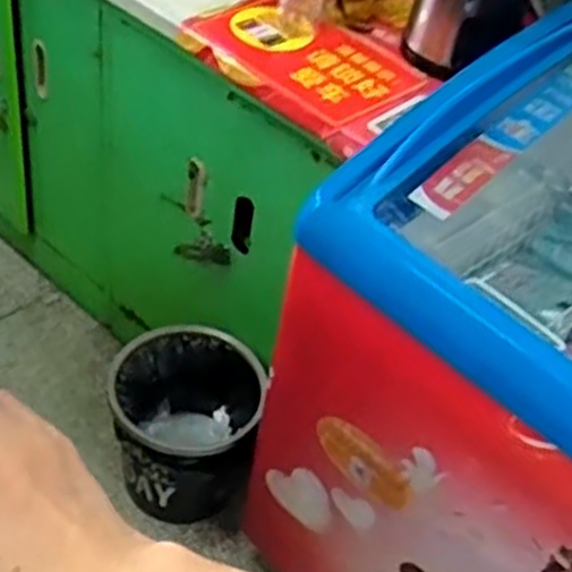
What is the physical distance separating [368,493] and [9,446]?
856 mm

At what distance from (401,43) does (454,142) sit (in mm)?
315

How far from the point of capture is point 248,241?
56.64 inches

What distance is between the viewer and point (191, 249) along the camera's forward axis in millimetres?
1514

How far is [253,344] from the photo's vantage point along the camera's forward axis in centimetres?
154.5

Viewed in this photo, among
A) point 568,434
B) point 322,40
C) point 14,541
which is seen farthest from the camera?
point 322,40

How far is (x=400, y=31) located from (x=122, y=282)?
754 millimetres

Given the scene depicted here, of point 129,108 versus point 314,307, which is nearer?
point 314,307

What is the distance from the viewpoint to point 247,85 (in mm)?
1197

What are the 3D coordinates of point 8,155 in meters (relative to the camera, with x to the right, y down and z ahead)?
(-0.580, -0.271, 1.826)

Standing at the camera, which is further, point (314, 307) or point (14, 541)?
point (314, 307)

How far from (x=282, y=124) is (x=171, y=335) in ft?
1.624

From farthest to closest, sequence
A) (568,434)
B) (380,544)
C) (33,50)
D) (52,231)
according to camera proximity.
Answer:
(52,231) → (33,50) → (380,544) → (568,434)

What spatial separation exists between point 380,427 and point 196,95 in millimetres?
590

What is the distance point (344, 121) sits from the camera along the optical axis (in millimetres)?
1139

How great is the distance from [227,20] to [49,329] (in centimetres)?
91.6

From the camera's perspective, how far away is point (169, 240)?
5.191ft

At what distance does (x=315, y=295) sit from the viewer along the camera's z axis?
1.042 metres

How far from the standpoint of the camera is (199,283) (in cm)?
158.1

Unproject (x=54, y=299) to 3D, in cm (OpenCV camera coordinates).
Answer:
(-52.4, 3.1, 196.8)

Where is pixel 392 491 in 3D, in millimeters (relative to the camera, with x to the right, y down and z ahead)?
(132, 257, 1100)

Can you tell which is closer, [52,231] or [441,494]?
[441,494]

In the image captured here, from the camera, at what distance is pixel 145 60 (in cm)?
140.5
